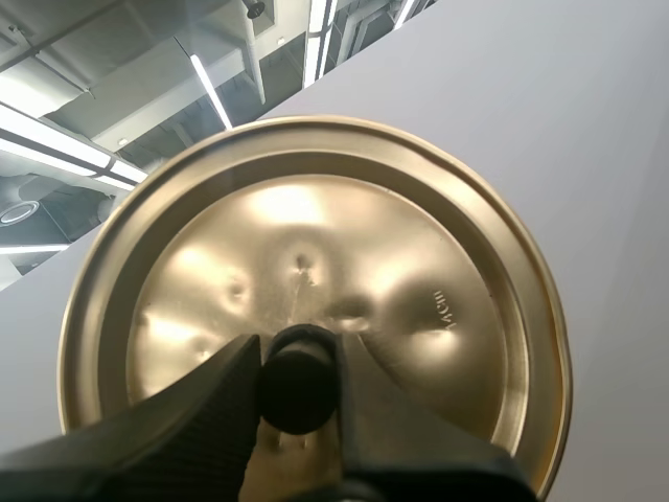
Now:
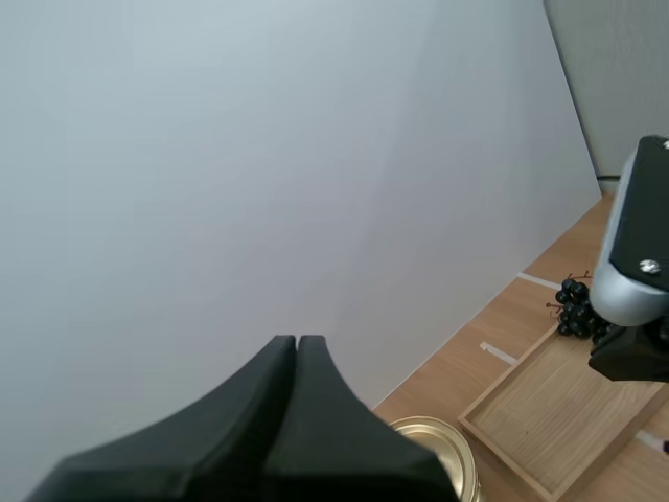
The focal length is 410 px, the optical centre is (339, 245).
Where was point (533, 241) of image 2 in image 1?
out of view
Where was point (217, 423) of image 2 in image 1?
on the gripper
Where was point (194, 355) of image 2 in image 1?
out of view
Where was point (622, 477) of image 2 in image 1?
out of view
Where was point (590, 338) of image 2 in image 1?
out of view
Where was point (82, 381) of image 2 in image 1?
out of view
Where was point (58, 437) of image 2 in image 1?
out of view
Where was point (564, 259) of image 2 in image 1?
out of view
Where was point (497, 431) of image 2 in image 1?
out of view
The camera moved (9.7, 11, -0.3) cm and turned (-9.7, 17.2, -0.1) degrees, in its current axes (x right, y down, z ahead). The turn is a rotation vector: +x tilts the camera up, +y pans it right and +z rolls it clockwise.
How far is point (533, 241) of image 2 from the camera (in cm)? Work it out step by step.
Match in image 1: out of view, so can't triangulate
Estimated depth ≈ 77.0 cm
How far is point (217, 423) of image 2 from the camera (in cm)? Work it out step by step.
Match in image 1: it moves with the camera, so can't triangulate
Estimated depth ≈ 6.6 cm
